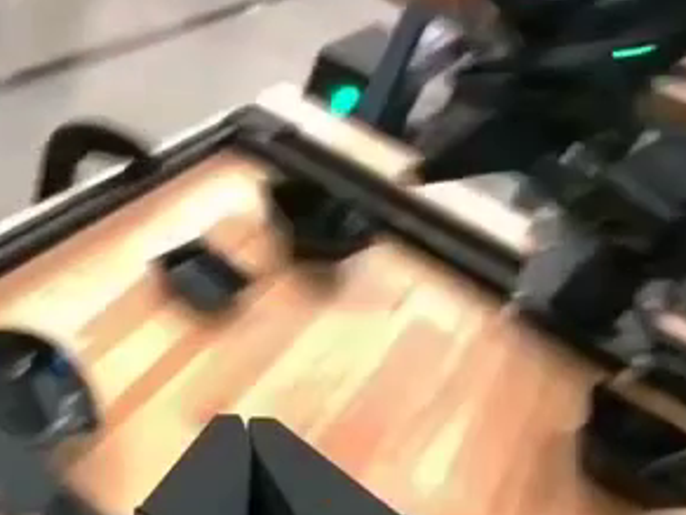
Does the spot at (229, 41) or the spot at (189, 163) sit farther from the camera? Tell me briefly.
The spot at (229, 41) lies farther out.

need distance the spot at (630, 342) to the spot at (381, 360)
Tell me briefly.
Somewhere around 24.8 cm.

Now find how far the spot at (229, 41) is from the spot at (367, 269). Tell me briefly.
Somewhere around 304.7 cm.

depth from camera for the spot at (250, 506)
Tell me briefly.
Roughly 7.9 cm from the viewpoint.

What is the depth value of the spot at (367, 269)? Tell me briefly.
About 69.4 cm.

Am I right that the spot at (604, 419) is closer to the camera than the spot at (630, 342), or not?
yes

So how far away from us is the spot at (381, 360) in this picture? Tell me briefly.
I'd say 59.6 cm.

